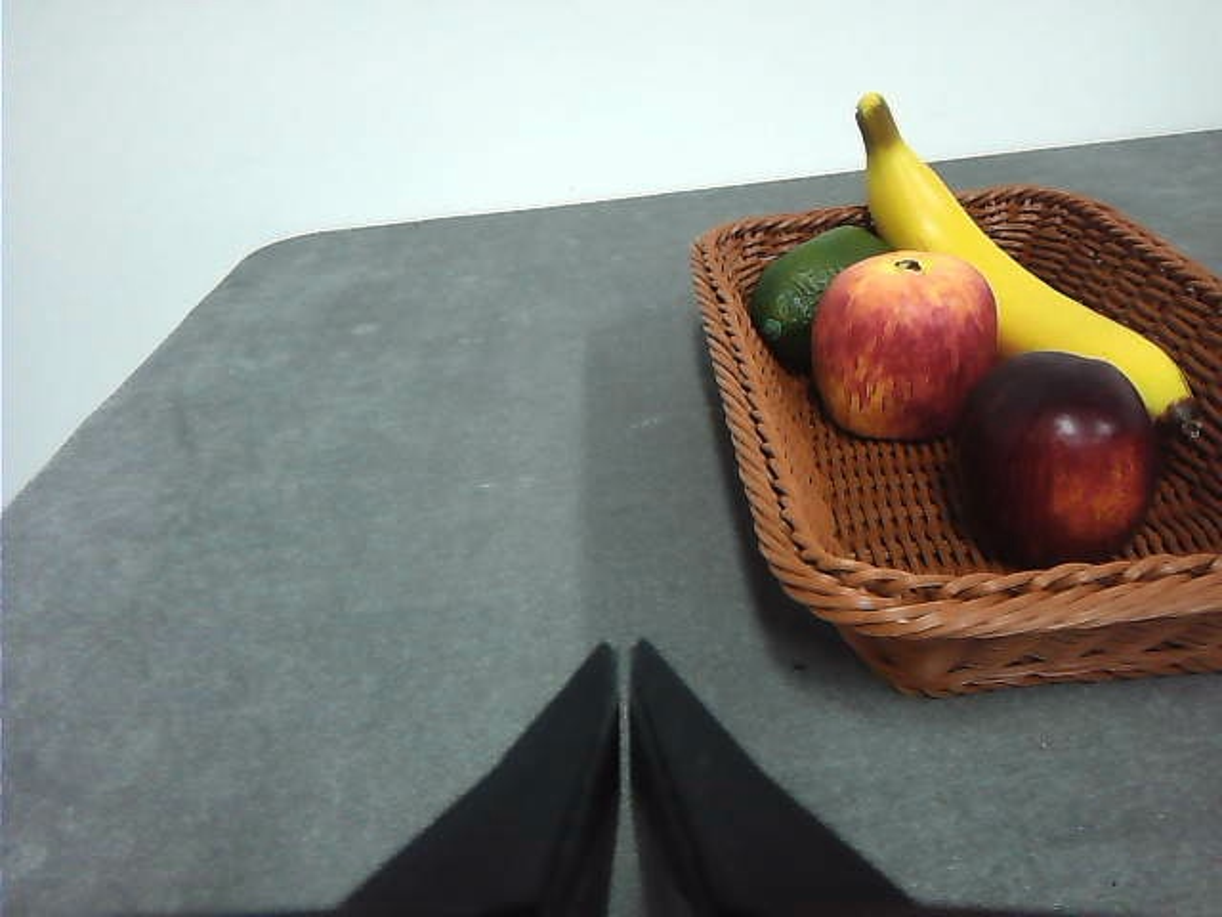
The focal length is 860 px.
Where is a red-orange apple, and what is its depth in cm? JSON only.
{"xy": [905, 323], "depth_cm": 31.4}
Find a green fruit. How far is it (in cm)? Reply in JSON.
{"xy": [791, 285], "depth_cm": 38.2}
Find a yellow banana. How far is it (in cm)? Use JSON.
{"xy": [919, 214], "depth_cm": 39.2}
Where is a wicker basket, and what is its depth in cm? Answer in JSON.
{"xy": [860, 516], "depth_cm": 31.5}
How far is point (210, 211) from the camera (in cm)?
69.5
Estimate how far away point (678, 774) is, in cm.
8.6
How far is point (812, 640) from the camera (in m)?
0.28
